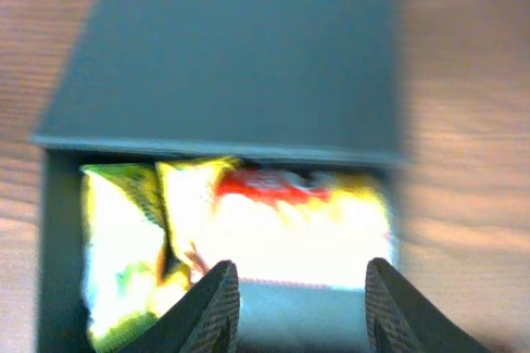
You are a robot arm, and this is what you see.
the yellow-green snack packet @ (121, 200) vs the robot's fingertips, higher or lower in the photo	higher
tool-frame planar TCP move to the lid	left by 38 mm, up by 37 mm
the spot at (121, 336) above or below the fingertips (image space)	below
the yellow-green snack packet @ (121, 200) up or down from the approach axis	down
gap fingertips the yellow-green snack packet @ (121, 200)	168 mm
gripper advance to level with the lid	141 mm
